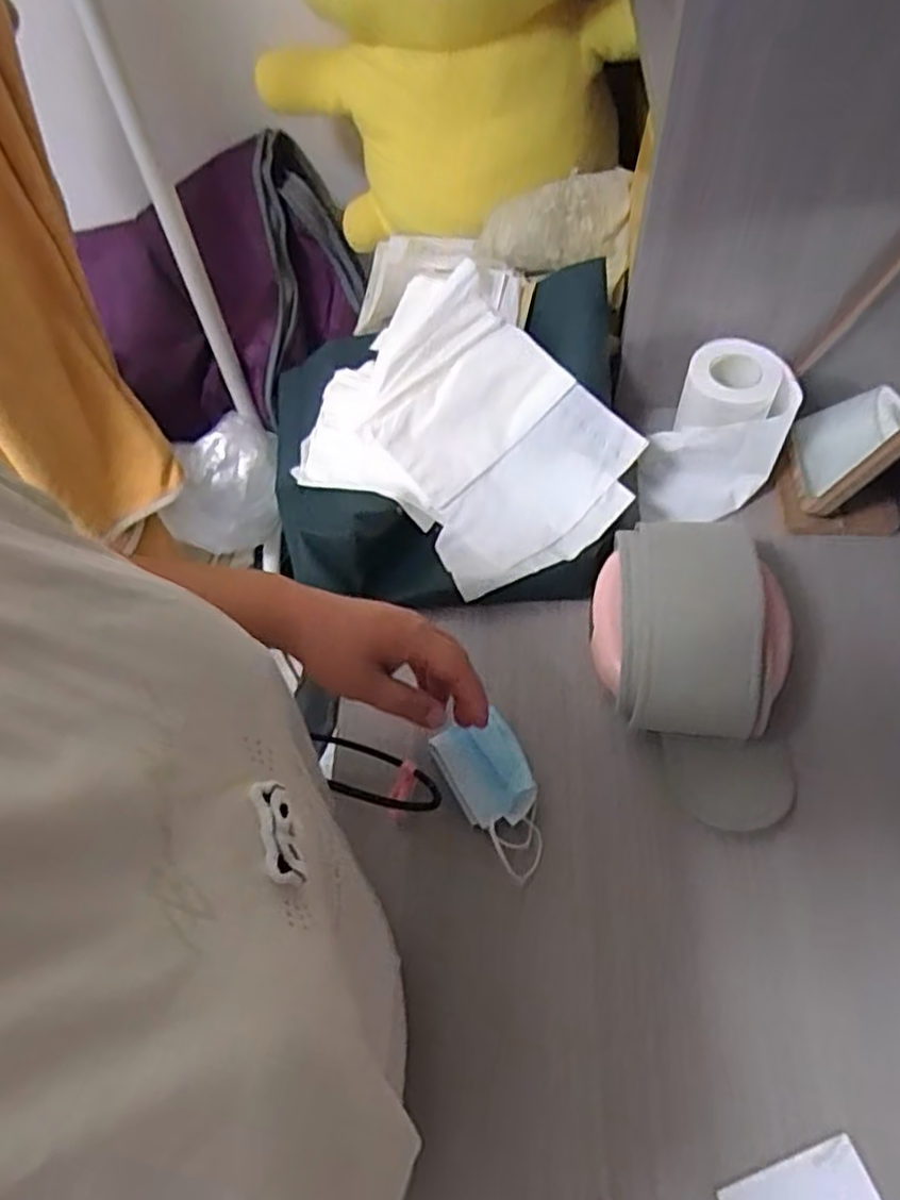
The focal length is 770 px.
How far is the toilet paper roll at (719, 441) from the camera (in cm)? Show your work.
Edges: (758, 344), (668, 521)
Physical size ≈ 18.7 cm
Apparent size = sqrt((758 - 668)^2 + (521 - 344)^2) = 199 px
Distance from the camera = focal length * physical size / apparent size = 770 * 18.7 / 199 = 72.4 cm
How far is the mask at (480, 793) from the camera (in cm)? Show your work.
Edges: (451, 721), (540, 863)
Physical size ≈ 12.7 cm
Apparent size = sqrt((540 - 451)^2 + (863 - 721)^2) = 168 px
Distance from the camera = focal length * physical size / apparent size = 770 * 12.7 / 168 = 58.2 cm
